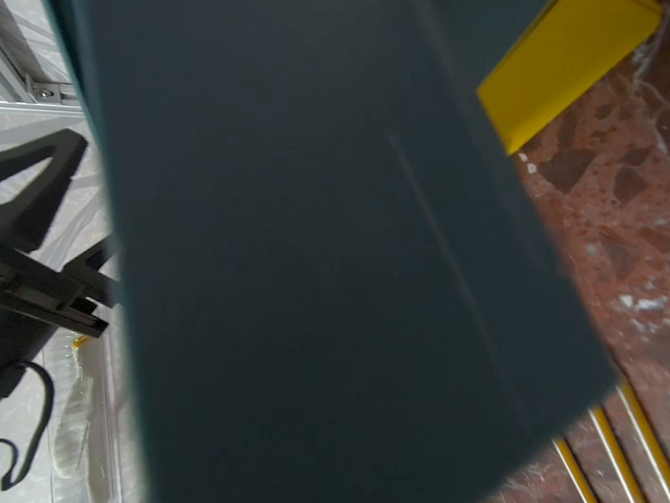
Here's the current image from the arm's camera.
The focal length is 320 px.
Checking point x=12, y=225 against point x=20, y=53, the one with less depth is point x=12, y=225.
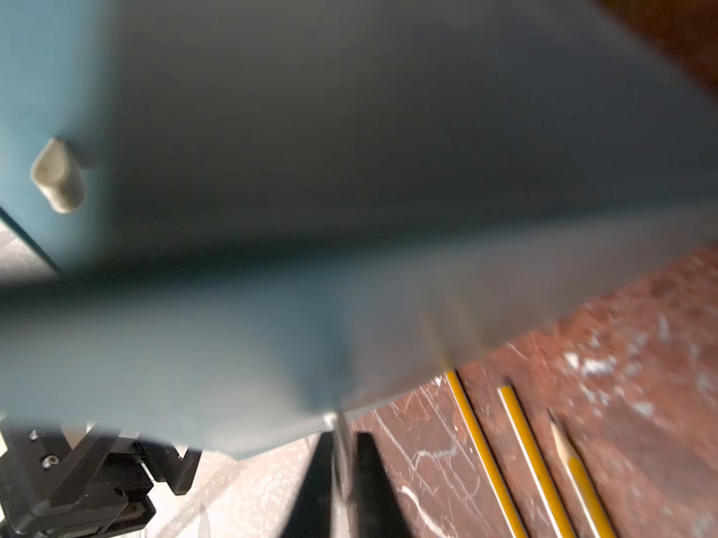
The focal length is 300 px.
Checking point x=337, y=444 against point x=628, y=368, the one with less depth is point x=337, y=444.
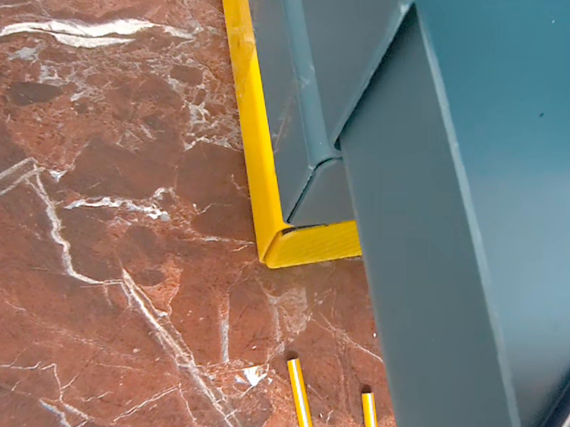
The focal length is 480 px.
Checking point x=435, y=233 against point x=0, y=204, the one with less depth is point x=435, y=233.
